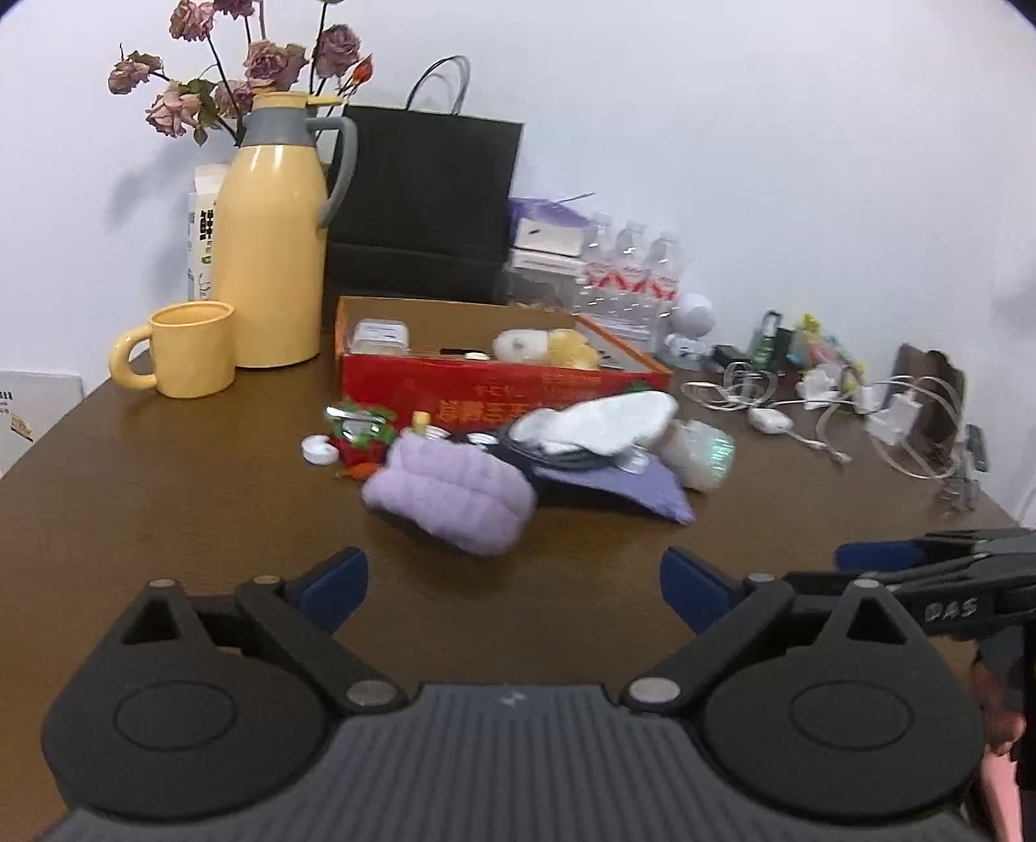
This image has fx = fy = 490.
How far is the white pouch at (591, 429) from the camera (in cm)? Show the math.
True size ≈ 10.5 cm
Opposite edges: (539, 439), (675, 414)
Size in pixels = √((675 − 539)² + (439 − 414)²) = 138 px
Depth = focal length × true size ÷ size in pixels = 490 × 10.5 ÷ 138 = 37.3 cm
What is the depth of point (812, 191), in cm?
73.5
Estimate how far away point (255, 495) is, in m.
0.297
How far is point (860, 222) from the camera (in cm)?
77.5
